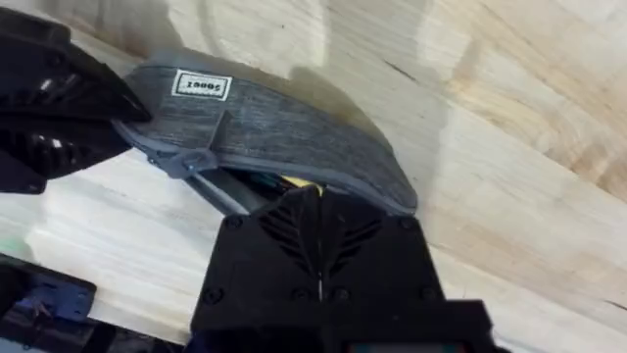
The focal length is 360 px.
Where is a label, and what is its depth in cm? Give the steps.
Pixel: (197, 84)
Opposite edges: (175, 82), (228, 90)
Size in the image = √((228 − 175)² + (90 − 82)²) = 54 px
True size ≈ 3.6 cm
Depth = focal length × true size ÷ size in the image = 360 × 3.6 ÷ 54 = 24.0 cm
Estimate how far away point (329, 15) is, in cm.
25.3
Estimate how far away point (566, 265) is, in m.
0.38
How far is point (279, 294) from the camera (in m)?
0.12
